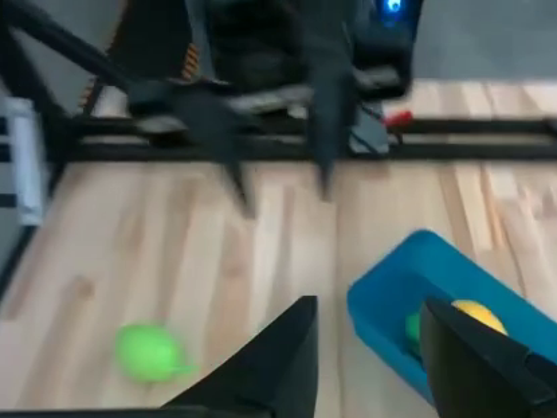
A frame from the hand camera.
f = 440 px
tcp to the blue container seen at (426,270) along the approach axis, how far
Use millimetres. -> 356 mm or so.
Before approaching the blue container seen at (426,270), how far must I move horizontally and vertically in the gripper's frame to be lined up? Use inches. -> The in-plane displacement from the gripper axis to the blue container seen at (426,270) amounts to 3.4 in to the right and 5.9 in down.
